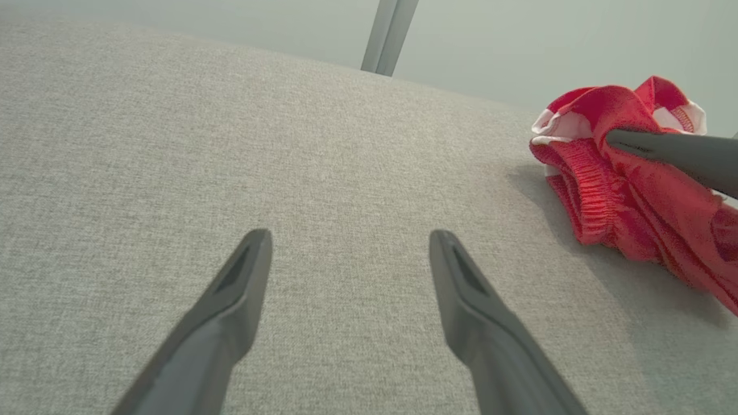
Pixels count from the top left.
The distance between the camera and the spot at <309, 327> comes out to 16.6 cm.
The estimated depth of the gathered elastic waistband at <583, 193> from the camera is 25.9 cm.
The depth of the spot at <613, 277> is 25.9 cm.
